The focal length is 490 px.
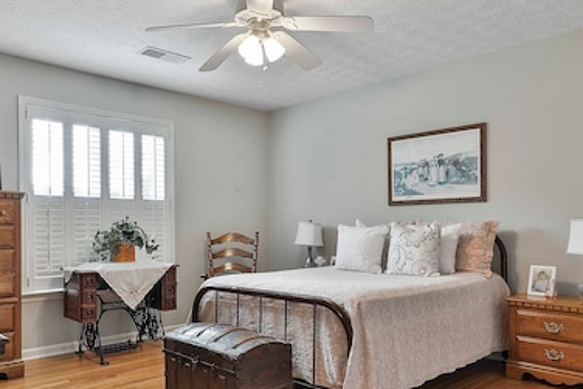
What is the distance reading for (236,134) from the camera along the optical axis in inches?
227

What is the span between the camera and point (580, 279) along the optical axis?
12.3ft

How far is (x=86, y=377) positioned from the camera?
3.48m

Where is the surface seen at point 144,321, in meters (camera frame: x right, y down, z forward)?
(-1.44, 1.25, 4.62)

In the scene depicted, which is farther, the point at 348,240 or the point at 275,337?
the point at 348,240

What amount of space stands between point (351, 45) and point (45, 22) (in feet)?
7.43

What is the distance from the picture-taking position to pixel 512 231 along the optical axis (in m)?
4.14

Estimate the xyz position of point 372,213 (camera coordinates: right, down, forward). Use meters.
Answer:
(0.80, 0.20, 5.01)

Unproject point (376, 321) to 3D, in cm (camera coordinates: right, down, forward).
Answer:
(46, 71, 270)

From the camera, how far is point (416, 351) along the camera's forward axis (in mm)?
2985

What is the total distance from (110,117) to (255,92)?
59.6 inches

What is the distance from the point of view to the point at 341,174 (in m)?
5.30

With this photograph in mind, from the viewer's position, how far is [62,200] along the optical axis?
423 centimetres

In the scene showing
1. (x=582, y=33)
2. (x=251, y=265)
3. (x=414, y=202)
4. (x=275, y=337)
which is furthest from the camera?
(x=251, y=265)

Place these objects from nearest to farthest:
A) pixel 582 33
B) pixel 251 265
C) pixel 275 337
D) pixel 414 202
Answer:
1. pixel 275 337
2. pixel 582 33
3. pixel 414 202
4. pixel 251 265

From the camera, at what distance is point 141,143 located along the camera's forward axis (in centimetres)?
484

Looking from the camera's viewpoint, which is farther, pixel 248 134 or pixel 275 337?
pixel 248 134

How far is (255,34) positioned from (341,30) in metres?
0.51

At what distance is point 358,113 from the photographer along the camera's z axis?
5186mm

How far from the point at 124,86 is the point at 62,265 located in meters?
1.83

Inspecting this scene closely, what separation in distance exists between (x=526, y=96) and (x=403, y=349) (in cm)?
242

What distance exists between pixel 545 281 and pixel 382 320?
1745 mm

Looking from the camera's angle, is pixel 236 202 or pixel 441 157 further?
pixel 236 202
